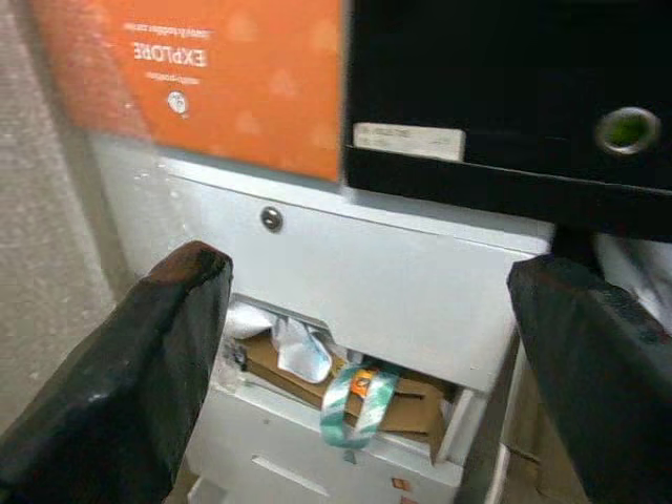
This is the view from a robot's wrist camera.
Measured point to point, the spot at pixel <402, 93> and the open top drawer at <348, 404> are 12 in apart.
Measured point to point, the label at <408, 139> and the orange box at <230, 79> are 5 in apart.
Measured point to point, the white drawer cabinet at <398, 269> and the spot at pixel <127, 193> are 10 in apart.
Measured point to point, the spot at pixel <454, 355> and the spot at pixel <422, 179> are 6 in apart.
